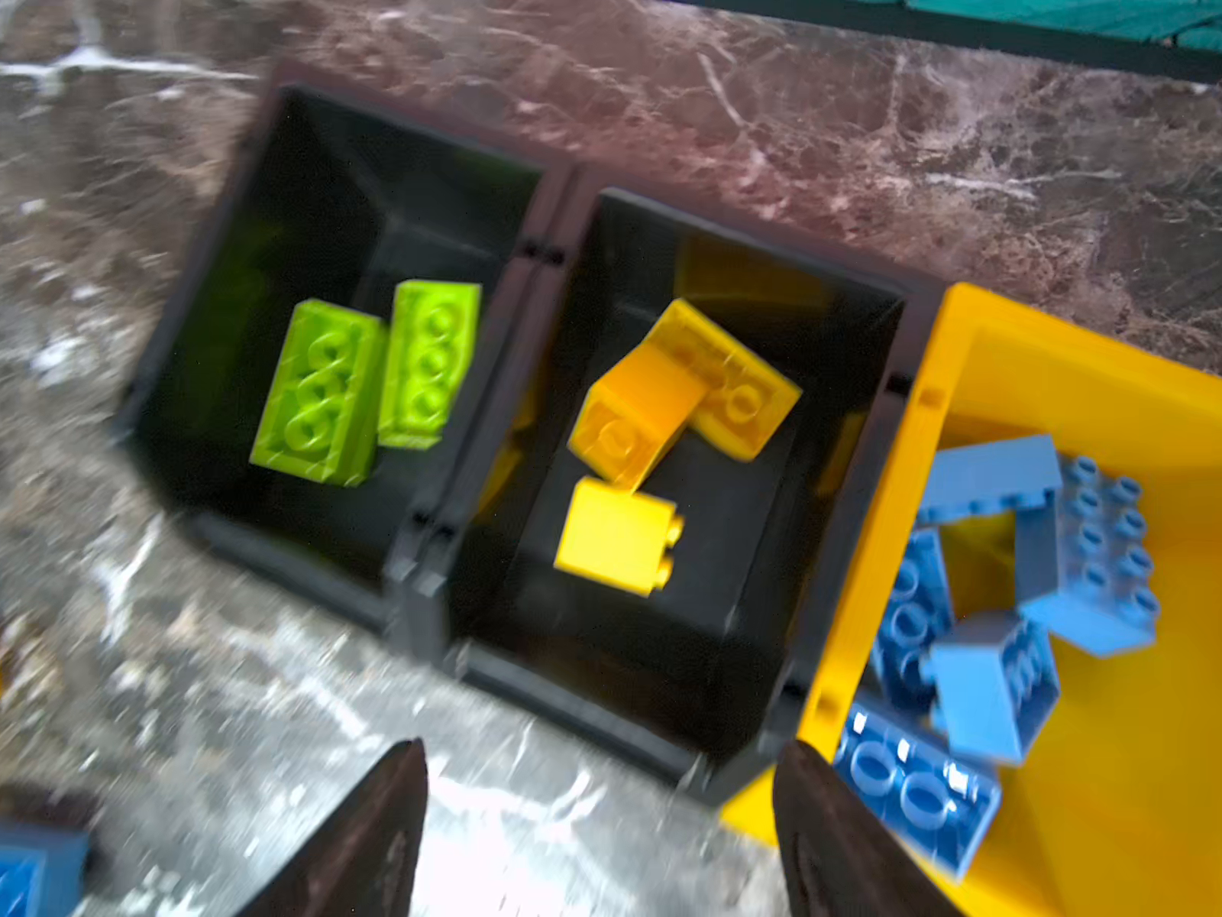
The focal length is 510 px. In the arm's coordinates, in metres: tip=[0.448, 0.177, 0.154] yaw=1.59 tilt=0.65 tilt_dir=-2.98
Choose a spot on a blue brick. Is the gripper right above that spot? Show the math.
Blue brick: at (1082, 562)
Where the gripper would land: (624, 655)
Offset right in the image: about 0.159 m
Offset up in the image: about 0.035 m
Image right, in the arm's axes = (cos(yaw), sin(yaw)) = (cos(1.59), sin(1.59)) = (-0.019, 1.000)
Image up, in the arm's axes = (-sin(yaw), cos(yaw)) = (-1.000, -0.019)
Move = offset right * image right + offset up * image up = 0.159 * (-0.019, 1.000) + 0.035 * (-1.000, -0.019) = (-0.038, 0.158) m
Target = tip + move = (0.448, 0.177) + (-0.038, 0.158) = (0.410, 0.335) m
Length of the move = sqrt((-0.038)^2 + 0.158^2) = 0.163 m
Lined up (within 0.02 m)? 0.163 >= 0.02, so no
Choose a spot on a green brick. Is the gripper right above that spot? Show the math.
Green brick: at (318, 425)
Where the gripper would land: (624, 655)
Offset right in the image: about -0.123 m
Offset up in the image: about 0.090 m
Image right, in the arm's axes = (cos(yaw), sin(yaw)) = (cos(1.59), sin(1.59)) = (-0.019, 1.000)
Image up, in the arm's axes = (-sin(yaw), cos(yaw)) = (-1.000, -0.019)
Move = offset right * image right + offset up * image up = -0.123 * (-0.019, 1.000) + 0.090 * (-1.000, -0.019) = (-0.088, -0.125) m
Target = tip + move = (0.448, 0.177) + (-0.088, -0.125) = (0.360, 0.052) m
Length of the move = sqrt((-0.088)^2 + (-0.125)^2) = 0.153 m
Lined up (within 0.02 m)? 0.153 >= 0.02, so no
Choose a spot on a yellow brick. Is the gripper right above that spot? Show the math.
Yellow brick: at (619, 536)
Where the gripper would land: (624, 655)
Offset right in the image: about 0.001 m
Offset up in the image: about 0.045 m
Image right, in the arm's axes = (cos(yaw), sin(yaw)) = (cos(1.59), sin(1.59)) = (-0.019, 1.000)
Image up, in the arm's axes = (-sin(yaw), cos(yaw)) = (-1.000, -0.019)
Move = offset right * image right + offset up * image up = 0.001 * (-0.019, 1.000) + 0.045 * (-1.000, -0.019) = (-0.045, 0.000) m
Target = tip + move = (0.448, 0.177) + (-0.045, 0.000) = (0.403, 0.177) m
Length of the move = sqrt((-0.045)^2 + 0.000^2) = 0.045 m
Lined up (within 0.02 m)? 0.045 >= 0.02, so no
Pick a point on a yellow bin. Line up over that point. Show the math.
Yellow bin: at (1148, 800)
Where the gripper would land: (624, 655)
Offset right in the image: about 0.162 m
Offset up in the image: about -0.033 m
Image right, in the arm's axes = (cos(yaw), sin(yaw)) = (cos(1.59), sin(1.59)) = (-0.019, 1.000)
Image up, in the arm's axes = (-sin(yaw), cos(yaw)) = (-1.000, -0.019)
Move = offset right * image right + offset up * image up = 0.162 * (-0.019, 1.000) + (-0.033) * (-1.000, -0.019) = (0.030, 0.163) m
Target = tip + move = (0.448, 0.177) + (0.030, 0.163) = (0.478, 0.340) m
Length of the move = sqrt(0.030^2 + 0.163^2) = 0.166 m
Lined up before the move (within 0.02 m)? 0.166 >= 0.02, so no
